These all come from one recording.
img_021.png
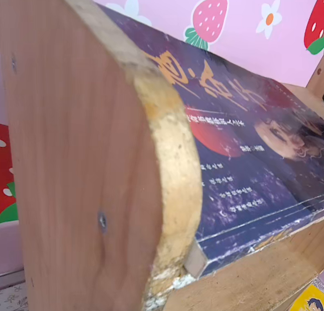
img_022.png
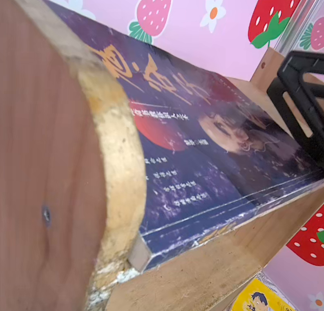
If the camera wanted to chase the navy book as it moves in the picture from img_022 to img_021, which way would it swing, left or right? Right
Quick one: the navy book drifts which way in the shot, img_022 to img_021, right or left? Right
